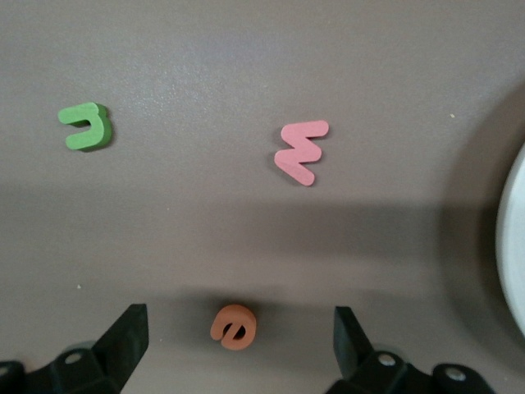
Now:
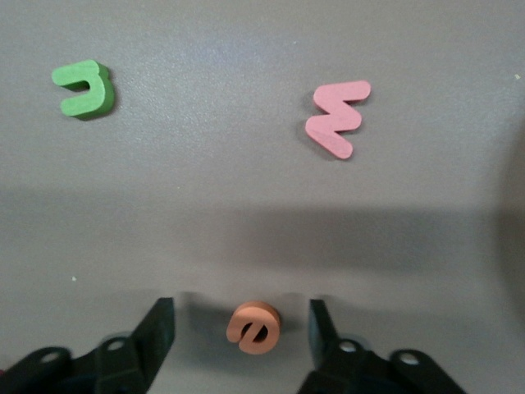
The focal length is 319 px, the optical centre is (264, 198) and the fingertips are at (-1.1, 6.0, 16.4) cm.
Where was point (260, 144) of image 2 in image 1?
[237, 172]
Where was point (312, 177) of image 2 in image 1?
[282, 200]
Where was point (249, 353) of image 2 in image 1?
[231, 349]
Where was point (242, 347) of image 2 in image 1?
[224, 344]
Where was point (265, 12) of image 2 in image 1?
[240, 61]
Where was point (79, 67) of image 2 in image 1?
[82, 108]
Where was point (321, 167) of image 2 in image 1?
[289, 192]
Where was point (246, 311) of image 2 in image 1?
[226, 313]
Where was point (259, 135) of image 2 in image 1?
[236, 164]
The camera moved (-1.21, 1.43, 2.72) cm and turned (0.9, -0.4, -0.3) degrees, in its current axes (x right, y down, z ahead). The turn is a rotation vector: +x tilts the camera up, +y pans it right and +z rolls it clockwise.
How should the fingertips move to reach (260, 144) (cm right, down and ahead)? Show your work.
In image 1: (237, 172)
Lens distortion: small
Corrected for the turn = (237, 172) rotated by (-0.9, 0.4, 0.3) degrees = (239, 177)
Disparity in y = 177 - 144 = 33 px
Pixels from centre = 177 - 198 = -21 px
Depth = (focal length * move down - pixels from centre * move ahead) / disparity = (319 * 1.43 - (-21) * 2.72) / 33 = (456.17 - (-57.12)) / 33 = 513.29 / 33 = 15.6 cm
Right of the camera = (x - centre x) * depth / focal length = (260 - 264) * 15.6 / 319 = -0.2 cm
Down from the camera = (y - centre y) * depth / focal length = (144 - 198) * 15.6 / 319 = -2.6 cm
From the fingertips = (right, down, depth) - fingertips = (-0.2, -2.6, 15.6) - (-1.1, 6.0, 16.4) = (0.9, -8.6, -0.8) cm
Would the fingertips close on that exact spot? no
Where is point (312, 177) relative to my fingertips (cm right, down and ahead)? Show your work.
In image 1: (282, 200)
Lens distortion: small
Corrected for the turn = (282, 200) rotated by (-0.9, 0.4, 0.3) degrees = (284, 205)
Disparity in x = 284 - 312 = -28 px
Pixels from centre = 284 - 264 = 20 px
Depth = (focal length * move right - pixels from centre * move ahead) / disparity = (319 * (-1.21) - 20 * 2.72) / (-28) = (-385.99 - 54.4) / (-28) = -440.39 / (-28) = 15.7 cm
Right of the camera = (x - centre x) * depth / focal length = (312 - 264) * 15.7 / 319 = 2.4 cm
Down from the camera = (y - centre y) * depth / focal length = (177 - 198) * 15.7 / 319 = -1.0 cm
From the fingertips = (right, down, depth) - fingertips = (2.4, -1.0, 15.7) - (-1.1, 6.0, 16.4) = (3.5, -7.0, -0.7) cm
Would the fingertips close on that exact spot? no
